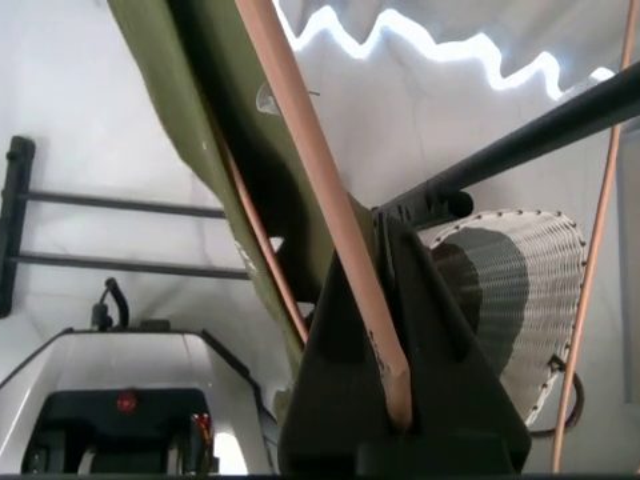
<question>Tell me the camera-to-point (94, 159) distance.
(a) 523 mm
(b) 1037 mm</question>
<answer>b</answer>
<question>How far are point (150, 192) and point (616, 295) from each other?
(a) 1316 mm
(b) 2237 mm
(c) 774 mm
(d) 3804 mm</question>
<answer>a</answer>
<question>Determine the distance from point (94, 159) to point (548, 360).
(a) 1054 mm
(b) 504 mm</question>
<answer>a</answer>
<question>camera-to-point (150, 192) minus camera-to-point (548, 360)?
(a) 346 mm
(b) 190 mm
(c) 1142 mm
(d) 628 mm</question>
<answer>a</answer>
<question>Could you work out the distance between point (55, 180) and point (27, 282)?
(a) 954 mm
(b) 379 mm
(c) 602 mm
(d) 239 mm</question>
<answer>d</answer>
